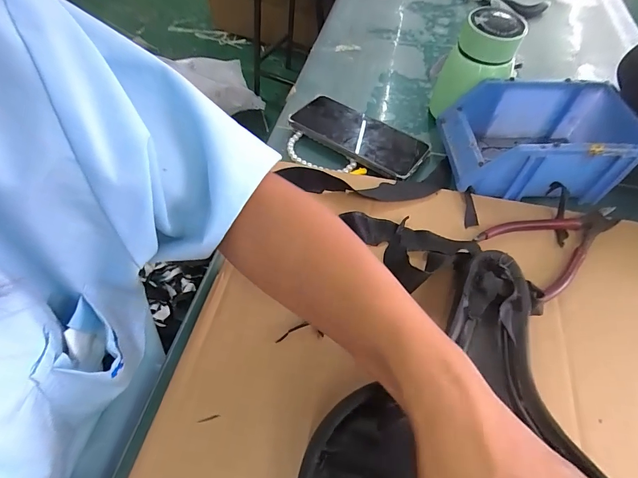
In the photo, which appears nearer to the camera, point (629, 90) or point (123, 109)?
point (123, 109)

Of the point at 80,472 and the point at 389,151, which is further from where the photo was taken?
the point at 389,151

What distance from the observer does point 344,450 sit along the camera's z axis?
193 millimetres

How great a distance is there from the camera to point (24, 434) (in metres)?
0.17

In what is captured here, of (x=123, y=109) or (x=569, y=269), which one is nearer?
(x=123, y=109)

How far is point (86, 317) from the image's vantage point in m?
0.22

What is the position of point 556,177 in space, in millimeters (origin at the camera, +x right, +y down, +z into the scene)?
(242, -63, 358)

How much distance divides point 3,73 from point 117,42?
0.196 feet

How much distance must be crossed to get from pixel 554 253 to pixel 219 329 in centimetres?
31.5

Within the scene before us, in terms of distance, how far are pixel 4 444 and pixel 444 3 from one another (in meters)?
0.90

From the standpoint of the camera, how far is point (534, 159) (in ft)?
1.09

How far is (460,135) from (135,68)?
334 mm

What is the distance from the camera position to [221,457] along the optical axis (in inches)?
9.40

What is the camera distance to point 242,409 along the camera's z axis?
0.26m

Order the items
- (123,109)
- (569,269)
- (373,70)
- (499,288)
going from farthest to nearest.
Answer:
(373,70)
(569,269)
(499,288)
(123,109)

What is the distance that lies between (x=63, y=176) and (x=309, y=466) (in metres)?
0.19

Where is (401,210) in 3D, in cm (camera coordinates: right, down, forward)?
(8.4, -2.9, 35.7)

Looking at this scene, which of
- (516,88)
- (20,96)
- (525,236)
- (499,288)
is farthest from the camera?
(516,88)

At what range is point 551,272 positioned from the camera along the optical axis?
0.32 meters

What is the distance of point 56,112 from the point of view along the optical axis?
14.8 cm

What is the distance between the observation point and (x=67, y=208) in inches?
6.73

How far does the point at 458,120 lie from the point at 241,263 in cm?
30.4

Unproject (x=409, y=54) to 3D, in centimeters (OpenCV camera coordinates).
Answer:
(15.0, -30.5, 57.8)
